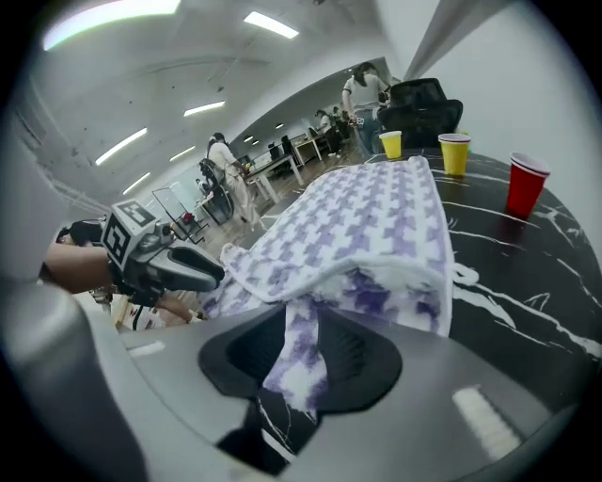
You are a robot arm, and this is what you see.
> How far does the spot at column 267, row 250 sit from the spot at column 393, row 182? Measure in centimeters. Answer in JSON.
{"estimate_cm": 30.8}
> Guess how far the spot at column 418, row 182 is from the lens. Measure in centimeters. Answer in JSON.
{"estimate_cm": 23.6}
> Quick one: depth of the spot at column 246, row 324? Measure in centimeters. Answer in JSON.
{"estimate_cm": 6.9}
